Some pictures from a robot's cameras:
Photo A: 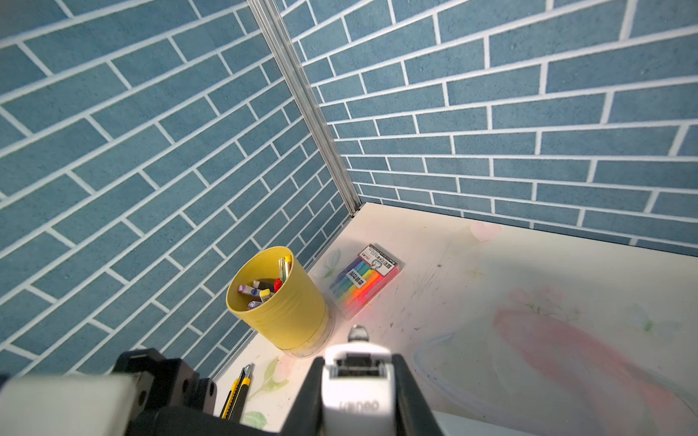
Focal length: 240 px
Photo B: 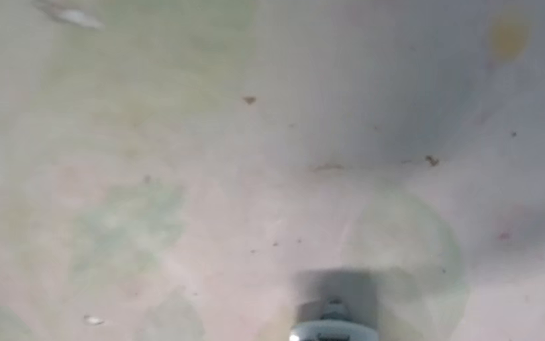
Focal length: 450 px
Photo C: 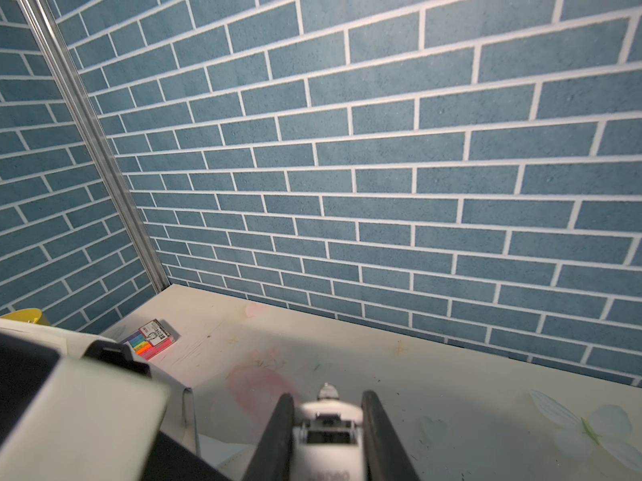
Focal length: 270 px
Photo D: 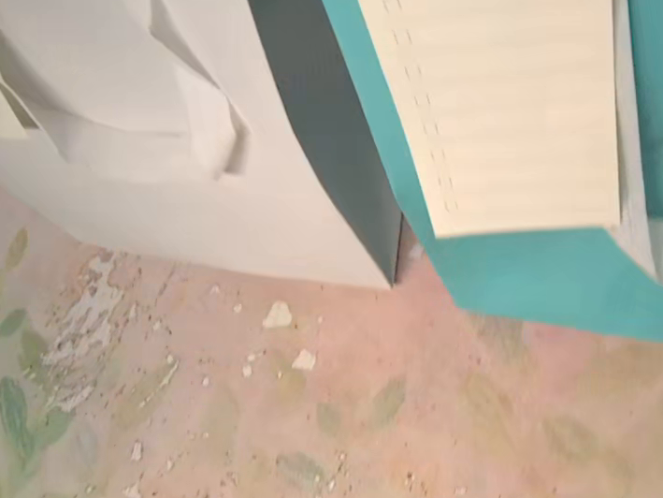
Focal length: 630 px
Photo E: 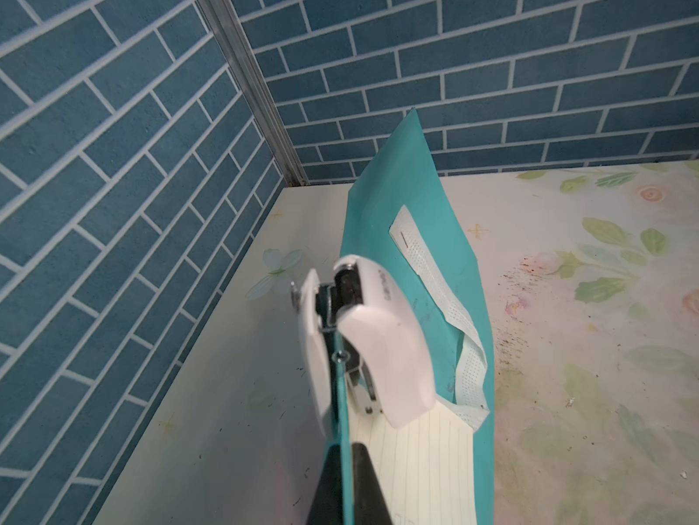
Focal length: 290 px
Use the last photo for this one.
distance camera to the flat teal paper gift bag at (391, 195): 18.3 cm
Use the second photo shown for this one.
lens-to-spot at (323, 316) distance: 11.7 cm
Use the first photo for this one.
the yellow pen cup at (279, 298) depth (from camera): 34.6 cm
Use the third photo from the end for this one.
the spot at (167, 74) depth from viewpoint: 50.3 cm
